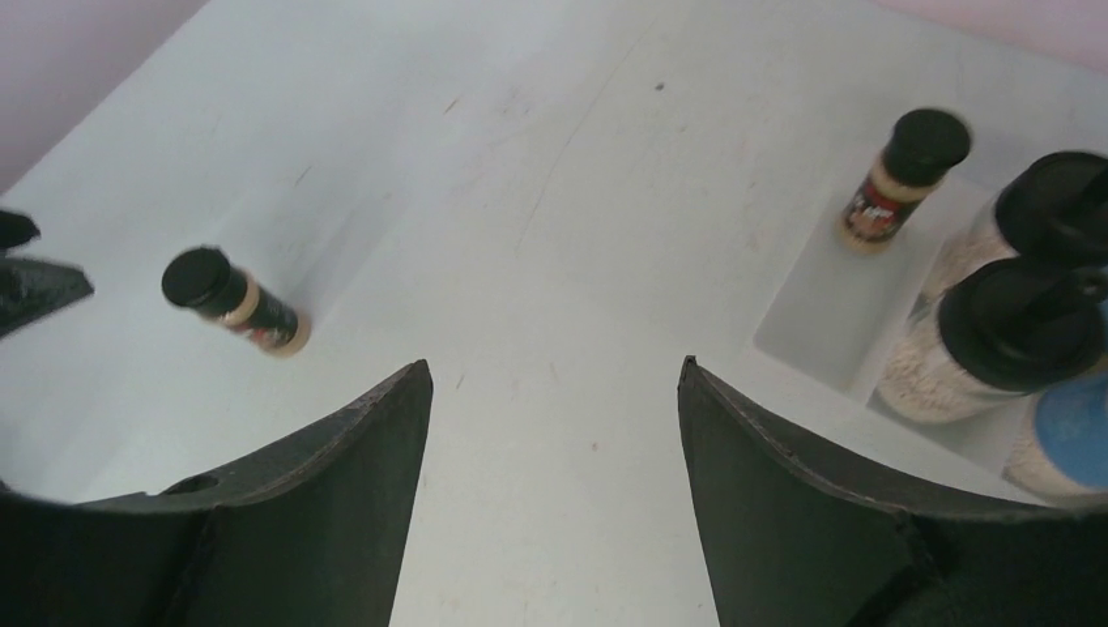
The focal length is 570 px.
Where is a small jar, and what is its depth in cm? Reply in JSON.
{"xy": [925, 150], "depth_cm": 30.6}
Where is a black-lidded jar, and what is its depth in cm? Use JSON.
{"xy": [209, 288], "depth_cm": 32.7}
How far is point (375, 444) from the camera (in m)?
0.103
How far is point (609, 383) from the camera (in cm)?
38.8
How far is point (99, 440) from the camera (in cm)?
41.3
